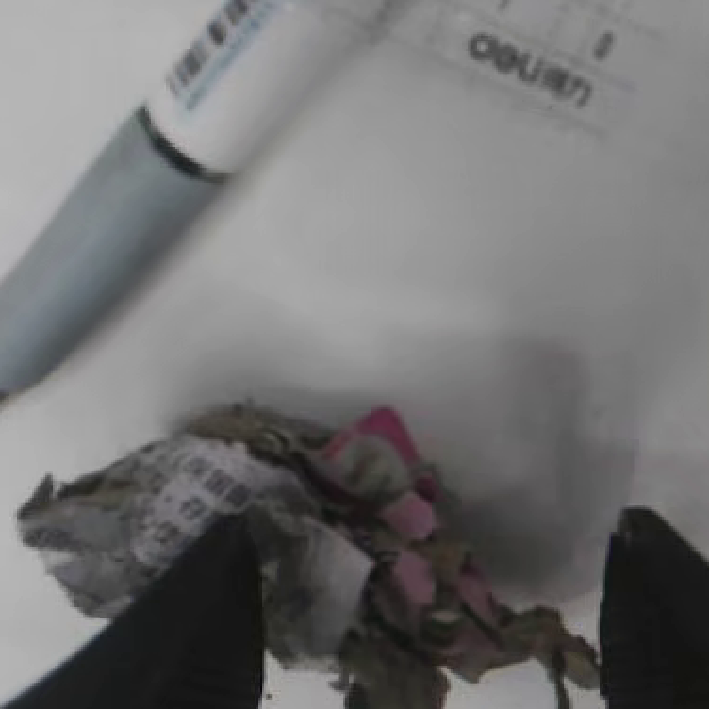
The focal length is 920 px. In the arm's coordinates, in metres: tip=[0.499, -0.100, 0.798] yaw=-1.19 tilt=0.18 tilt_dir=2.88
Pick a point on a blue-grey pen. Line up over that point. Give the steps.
Blue-grey pen: at (270, 42)
Going straight down, the gripper lands at: (426, 540)
Offset right in the picture: about -0.016 m
Offset up in the picture: about 0.062 m
Picture right, in the arm's axes = (cos(yaw), sin(yaw)) = (cos(-1.19), sin(-1.19)) = (0.372, -0.928)
Picture up, in the arm's axes = (-sin(yaw), cos(yaw)) = (0.928, 0.372)
Move = offset right * picture right + offset up * picture up = -0.016 * (0.372, -0.928) + 0.062 * (0.928, 0.372) = (0.052, 0.038) m
New position = tip + move = (0.499, -0.100) + (0.052, 0.038) = (0.551, -0.062) m
Length of the move = sqrt(0.052^2 + 0.038^2) = 0.064 m
Already lined up (within 0.02 m)? 0.064 >= 0.02, so no
